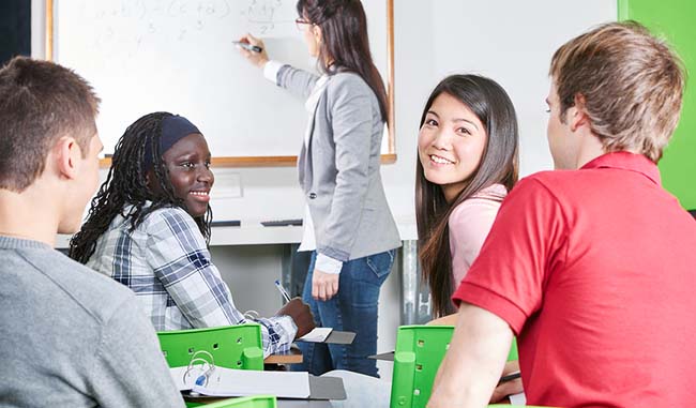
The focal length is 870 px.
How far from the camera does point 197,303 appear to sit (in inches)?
75.4

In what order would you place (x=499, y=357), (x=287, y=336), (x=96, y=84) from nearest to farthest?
(x=499, y=357) < (x=287, y=336) < (x=96, y=84)

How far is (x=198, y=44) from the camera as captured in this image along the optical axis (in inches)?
151

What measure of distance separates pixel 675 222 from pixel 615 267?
130mm

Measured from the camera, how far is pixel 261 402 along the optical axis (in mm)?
1075

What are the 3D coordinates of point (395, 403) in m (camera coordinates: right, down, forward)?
(0.09, 0.37, 1.61)

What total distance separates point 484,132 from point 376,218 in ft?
3.03

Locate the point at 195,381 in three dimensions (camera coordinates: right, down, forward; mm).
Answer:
(-267, 310, 1515)

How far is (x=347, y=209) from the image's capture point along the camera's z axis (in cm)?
284

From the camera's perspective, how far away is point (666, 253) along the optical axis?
1140 millimetres

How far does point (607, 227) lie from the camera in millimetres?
1105

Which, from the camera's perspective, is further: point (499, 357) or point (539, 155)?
point (539, 155)

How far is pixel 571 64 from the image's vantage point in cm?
125

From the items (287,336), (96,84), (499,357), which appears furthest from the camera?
(96,84)

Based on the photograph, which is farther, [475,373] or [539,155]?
[539,155]

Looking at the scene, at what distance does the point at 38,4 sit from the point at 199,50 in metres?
0.72

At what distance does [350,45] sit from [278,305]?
1.45 metres

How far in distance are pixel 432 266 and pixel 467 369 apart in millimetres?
1004

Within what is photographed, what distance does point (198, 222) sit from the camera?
235 centimetres

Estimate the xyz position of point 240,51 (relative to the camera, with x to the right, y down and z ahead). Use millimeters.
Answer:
(-480, -678, 3865)

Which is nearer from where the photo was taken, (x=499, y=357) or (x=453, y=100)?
(x=499, y=357)

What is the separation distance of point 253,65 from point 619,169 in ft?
9.38

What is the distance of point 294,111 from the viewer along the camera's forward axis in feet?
12.7
